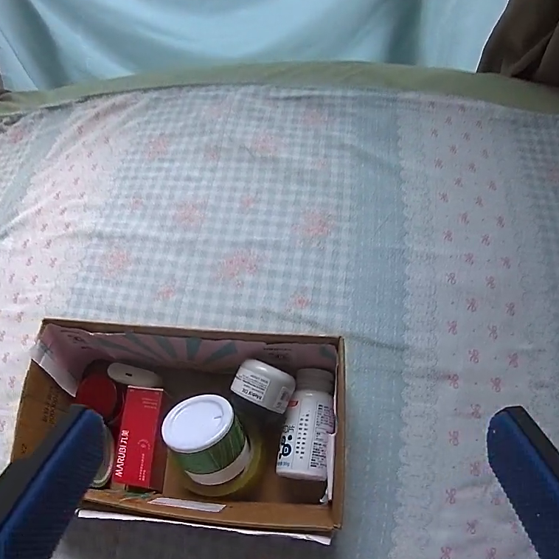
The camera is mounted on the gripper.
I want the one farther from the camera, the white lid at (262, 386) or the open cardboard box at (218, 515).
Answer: white lid
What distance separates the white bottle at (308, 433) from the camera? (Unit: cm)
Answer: 39.8
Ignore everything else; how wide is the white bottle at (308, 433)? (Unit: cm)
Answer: 4.8
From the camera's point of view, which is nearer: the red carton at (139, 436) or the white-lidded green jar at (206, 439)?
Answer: white-lidded green jar
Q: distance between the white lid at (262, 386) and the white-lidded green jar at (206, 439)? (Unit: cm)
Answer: 6.9
